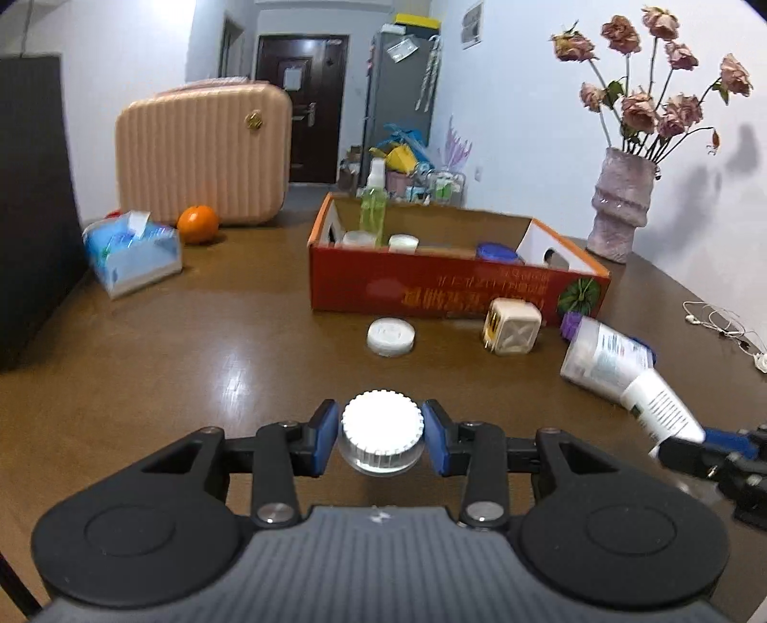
distance from the white ribbed lid at (381, 428) to the tissue pack at (131, 252) (metres)	0.36
viewer distance to the tissue pack (metres)	0.33
width (the white round lid at (390, 337)) (metres)	0.04
which farther the red cardboard box vs the white ribbed lid at (381, 428)	red cardboard box
which farther the cream plug adapter vs the pink suitcase	pink suitcase
